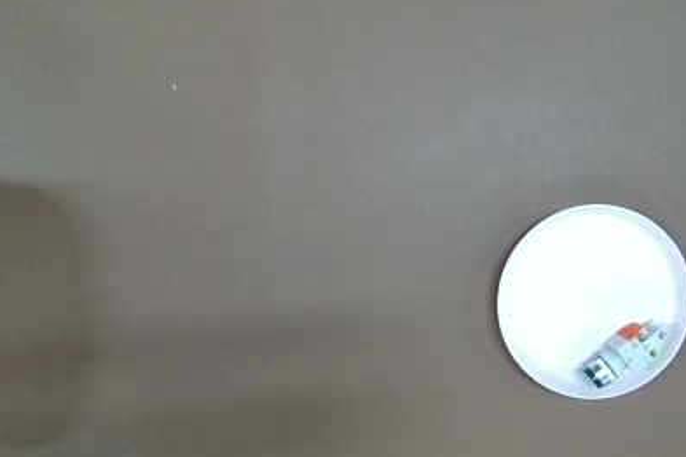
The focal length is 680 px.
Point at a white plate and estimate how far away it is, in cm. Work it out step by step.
Location: (597, 299)
Endpoints: (594, 204), (594, 398)
Apparent span = 398 - 204 = 194 px
Actual span ≈ 18.4 cm
Distance from the camera = focal length * actual span / apparent span = 680 * 18.4 / 194 = 64.5 cm
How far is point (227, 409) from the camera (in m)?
0.661
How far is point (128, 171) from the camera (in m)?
0.642
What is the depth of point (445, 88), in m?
0.636
